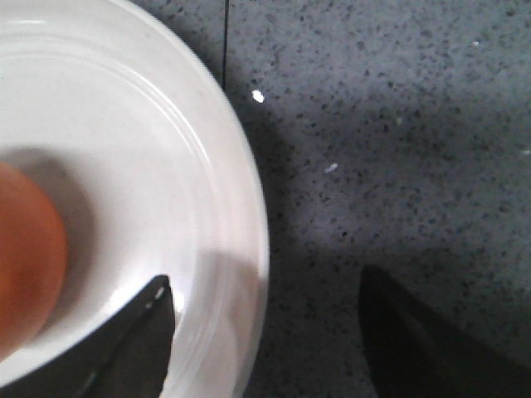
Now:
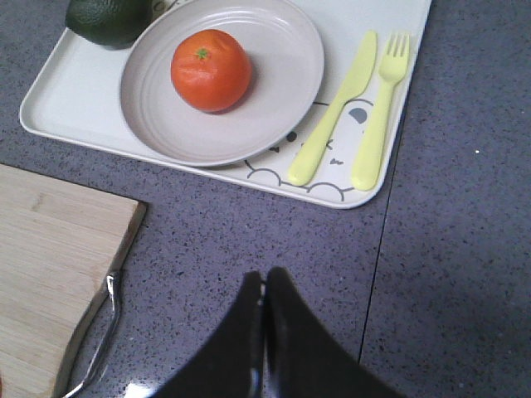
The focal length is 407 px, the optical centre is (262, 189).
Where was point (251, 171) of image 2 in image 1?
out of view
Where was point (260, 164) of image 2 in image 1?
out of view
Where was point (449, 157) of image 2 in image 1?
out of view
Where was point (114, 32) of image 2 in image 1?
out of view
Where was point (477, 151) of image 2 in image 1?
out of view
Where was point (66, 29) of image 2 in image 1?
out of view
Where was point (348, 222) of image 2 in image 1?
out of view
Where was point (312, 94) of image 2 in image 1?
out of view
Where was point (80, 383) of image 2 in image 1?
out of view
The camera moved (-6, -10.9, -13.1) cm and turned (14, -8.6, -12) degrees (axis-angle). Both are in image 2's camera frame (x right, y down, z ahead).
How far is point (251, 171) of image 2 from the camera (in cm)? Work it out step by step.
Match in image 1: out of view, so can't triangulate
Depth by eye ≈ 36.5 cm
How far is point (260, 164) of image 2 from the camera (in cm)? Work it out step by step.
Match in image 1: out of view, so can't triangulate
Depth by eye ≈ 36.6 cm
